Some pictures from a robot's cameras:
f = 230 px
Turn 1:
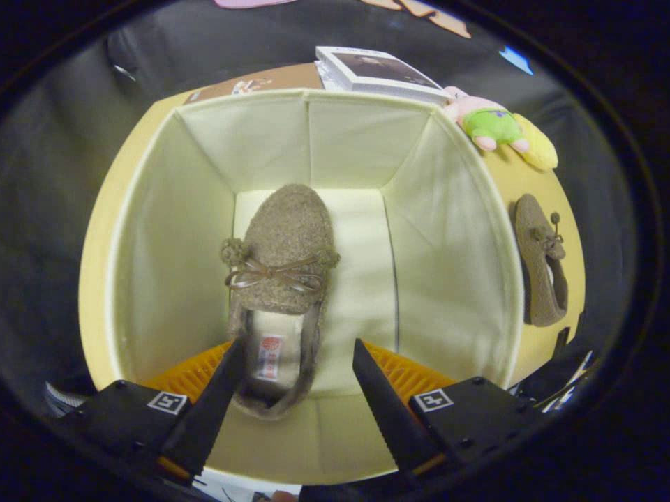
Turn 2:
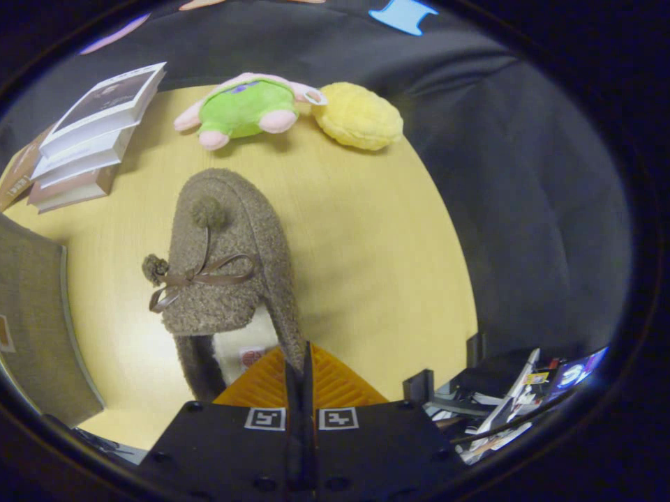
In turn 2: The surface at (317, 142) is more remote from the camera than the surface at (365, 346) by 10.1 centimetres.
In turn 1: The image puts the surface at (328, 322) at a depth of 21.6 centimetres.
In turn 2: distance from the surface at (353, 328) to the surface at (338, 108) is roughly 39.8 centimetres
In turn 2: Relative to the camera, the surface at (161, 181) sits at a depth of 23.8 centimetres.
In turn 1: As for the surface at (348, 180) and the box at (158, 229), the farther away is the surface at (348, 180).
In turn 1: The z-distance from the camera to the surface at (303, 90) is 11.3 centimetres.
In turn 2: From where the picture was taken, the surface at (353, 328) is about 27.8 centimetres away.
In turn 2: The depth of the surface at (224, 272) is 11.0 centimetres.
